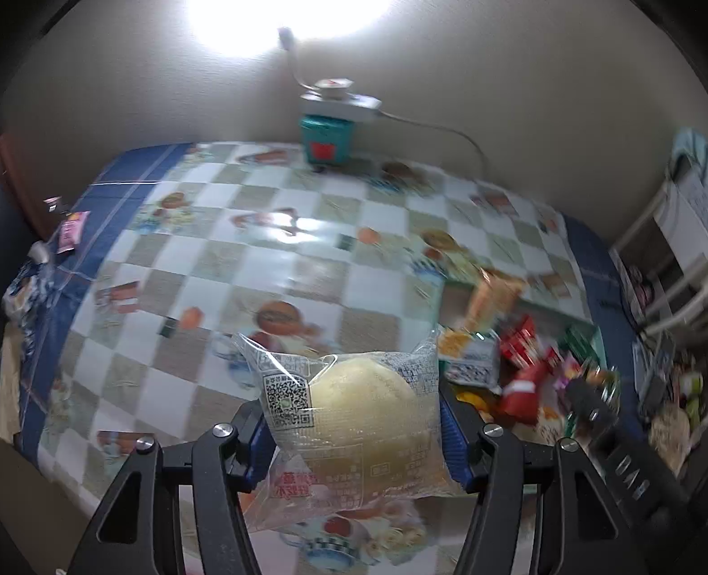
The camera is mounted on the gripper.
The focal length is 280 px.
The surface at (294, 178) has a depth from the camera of 16.5 in.
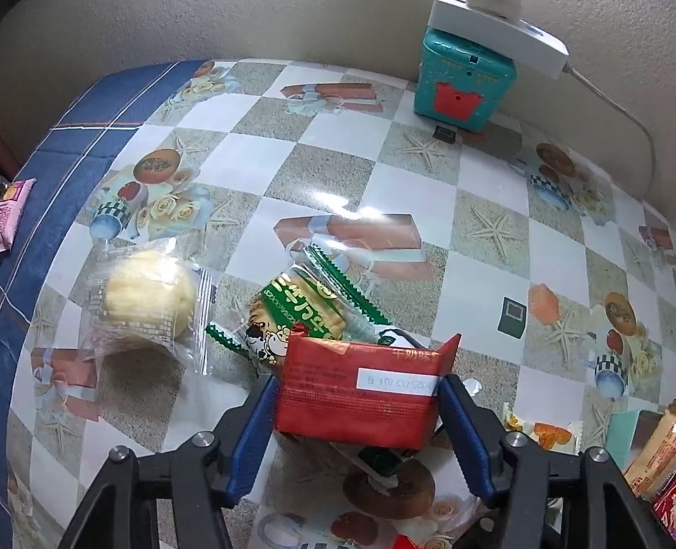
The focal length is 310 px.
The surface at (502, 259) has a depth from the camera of 7.6 in.
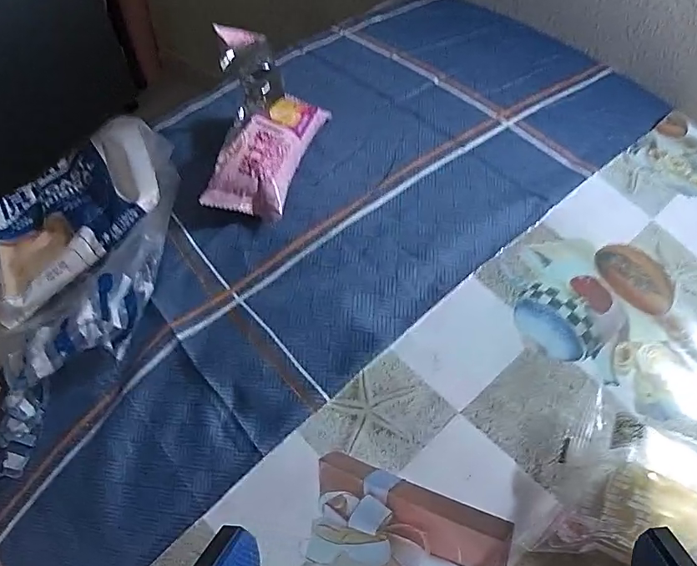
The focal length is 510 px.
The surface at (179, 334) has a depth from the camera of 10.6 in.
